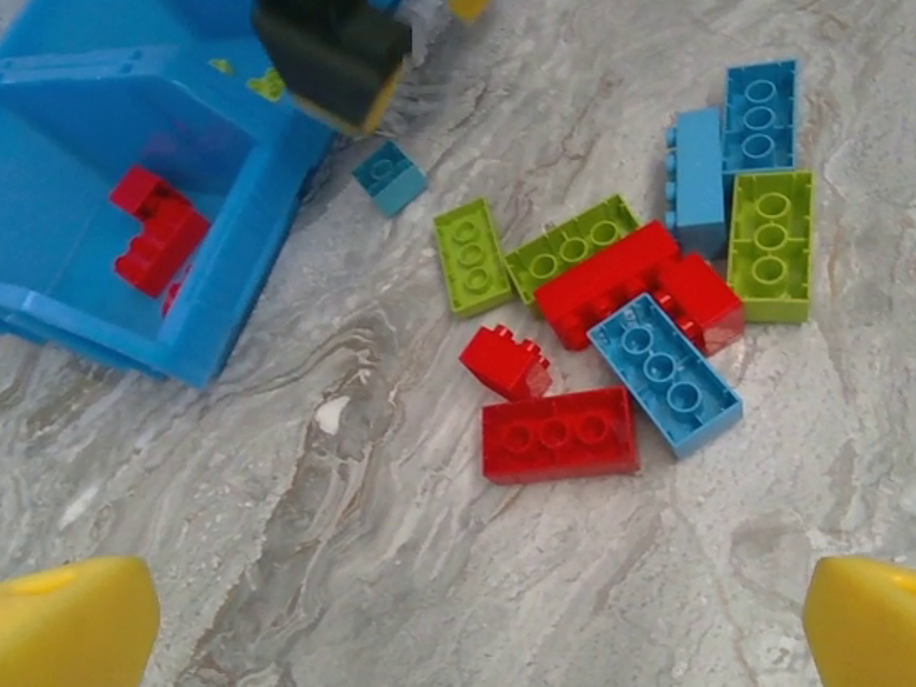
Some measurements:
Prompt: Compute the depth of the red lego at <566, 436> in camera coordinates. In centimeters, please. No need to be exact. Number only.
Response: 27

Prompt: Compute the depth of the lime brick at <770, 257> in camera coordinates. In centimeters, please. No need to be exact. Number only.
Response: 27

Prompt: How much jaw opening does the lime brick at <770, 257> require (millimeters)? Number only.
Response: 32

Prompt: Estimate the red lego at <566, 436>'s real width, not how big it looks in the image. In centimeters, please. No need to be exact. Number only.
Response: 3

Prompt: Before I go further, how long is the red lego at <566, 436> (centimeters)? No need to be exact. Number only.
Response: 7

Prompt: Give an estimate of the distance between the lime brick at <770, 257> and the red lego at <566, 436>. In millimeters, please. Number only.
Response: 112

